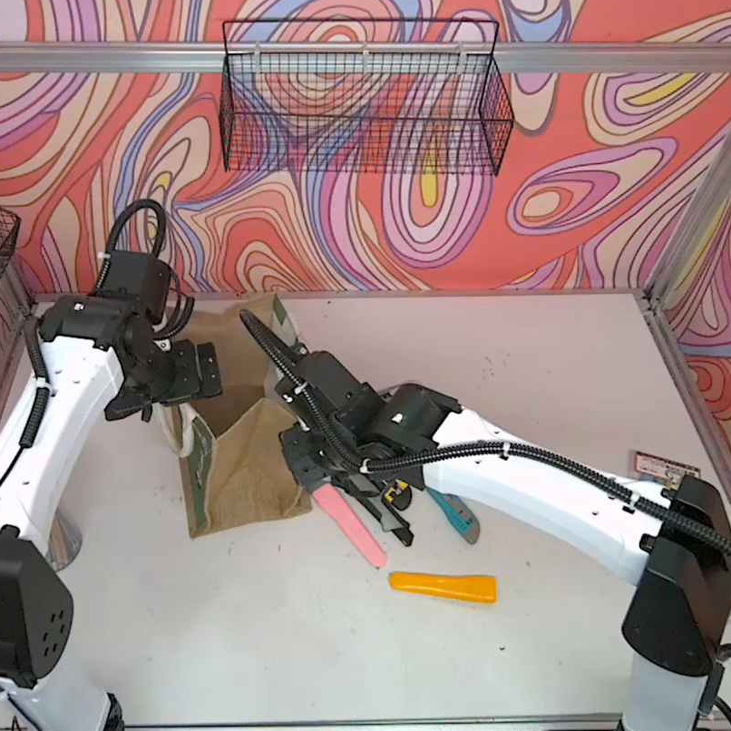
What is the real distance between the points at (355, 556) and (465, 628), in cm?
16.8
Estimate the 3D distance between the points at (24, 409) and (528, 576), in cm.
69.5
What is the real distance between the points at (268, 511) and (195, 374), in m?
0.27
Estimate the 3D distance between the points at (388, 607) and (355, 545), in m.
0.09
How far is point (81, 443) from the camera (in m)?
0.54
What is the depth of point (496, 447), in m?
0.52
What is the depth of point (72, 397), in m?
0.52
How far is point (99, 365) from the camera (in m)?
0.55
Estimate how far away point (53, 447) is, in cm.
49.4
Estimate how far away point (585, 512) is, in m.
0.49
